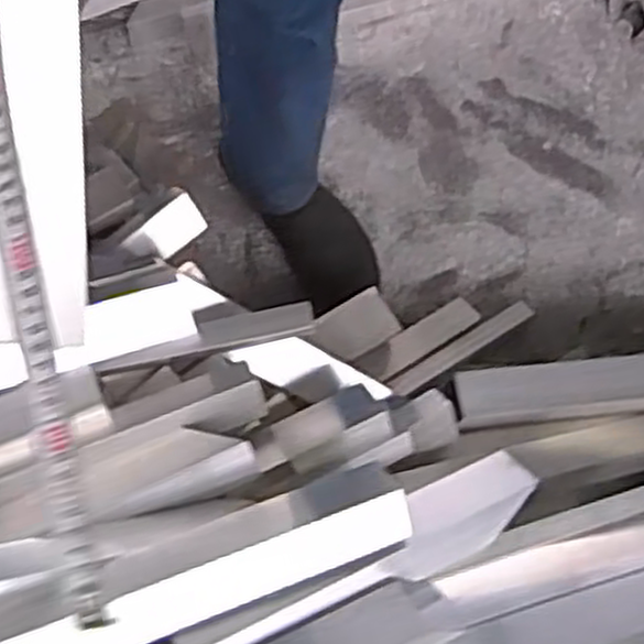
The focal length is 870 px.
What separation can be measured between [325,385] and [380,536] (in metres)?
0.210

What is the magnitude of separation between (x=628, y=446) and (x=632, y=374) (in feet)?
0.270

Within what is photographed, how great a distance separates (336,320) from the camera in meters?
0.962

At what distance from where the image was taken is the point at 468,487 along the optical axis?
29.89 inches

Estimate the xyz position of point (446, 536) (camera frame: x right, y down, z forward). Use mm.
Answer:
(105, 184, 748)

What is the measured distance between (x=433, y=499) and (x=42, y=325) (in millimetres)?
412

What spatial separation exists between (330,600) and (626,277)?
1.987ft

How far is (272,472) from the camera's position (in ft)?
2.638

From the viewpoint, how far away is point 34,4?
1.522 ft

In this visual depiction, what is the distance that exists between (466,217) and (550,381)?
9.70 inches

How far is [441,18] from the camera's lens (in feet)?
3.908

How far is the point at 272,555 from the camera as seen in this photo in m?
0.715

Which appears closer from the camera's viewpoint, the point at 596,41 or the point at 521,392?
the point at 521,392

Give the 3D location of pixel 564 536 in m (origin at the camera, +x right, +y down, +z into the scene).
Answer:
(0.224, 0.200, 0.820)

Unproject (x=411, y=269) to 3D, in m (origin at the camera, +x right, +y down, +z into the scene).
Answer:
(0.110, -0.065, 1.097)

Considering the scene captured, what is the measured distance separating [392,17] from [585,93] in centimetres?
27.5

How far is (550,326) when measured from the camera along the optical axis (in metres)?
1.076

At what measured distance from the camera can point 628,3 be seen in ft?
3.864

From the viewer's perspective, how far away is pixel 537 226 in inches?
44.44
